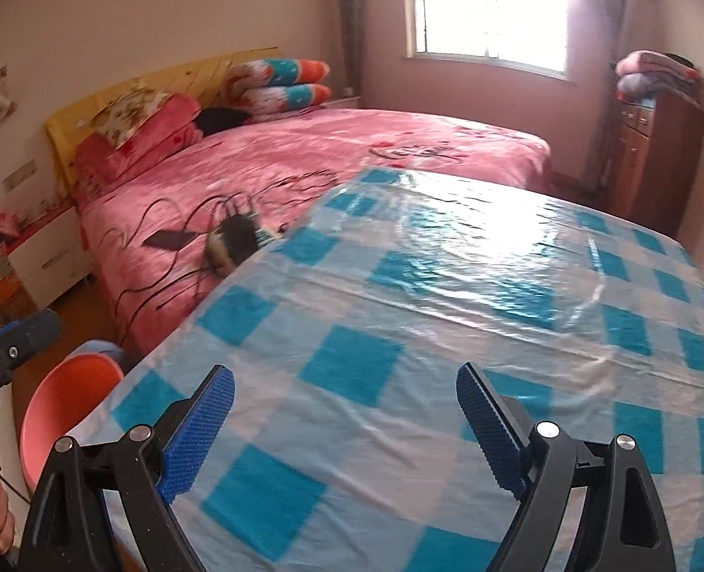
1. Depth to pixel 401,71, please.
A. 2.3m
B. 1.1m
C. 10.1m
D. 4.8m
A. 2.3m
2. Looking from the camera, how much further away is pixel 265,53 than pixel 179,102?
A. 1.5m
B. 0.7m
B. 0.7m
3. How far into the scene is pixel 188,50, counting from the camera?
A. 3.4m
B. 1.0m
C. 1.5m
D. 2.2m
C. 1.5m
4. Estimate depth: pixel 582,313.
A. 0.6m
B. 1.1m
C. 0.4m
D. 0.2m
D. 0.2m
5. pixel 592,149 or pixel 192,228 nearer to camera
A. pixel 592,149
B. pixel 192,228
B. pixel 192,228
